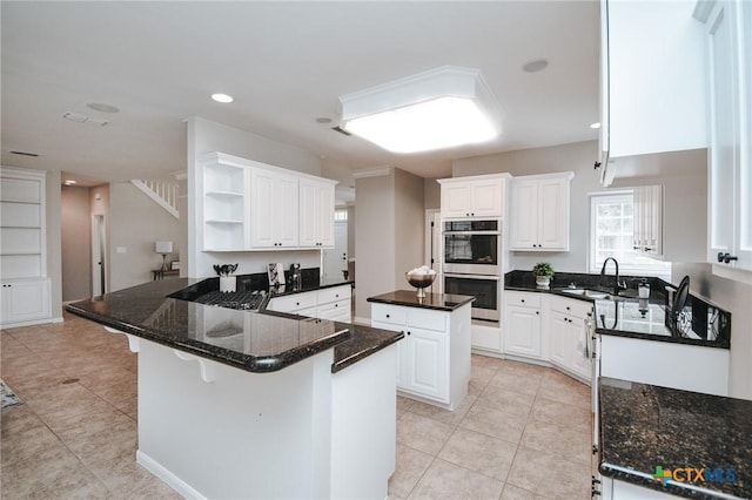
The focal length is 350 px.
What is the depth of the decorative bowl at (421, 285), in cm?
323.2
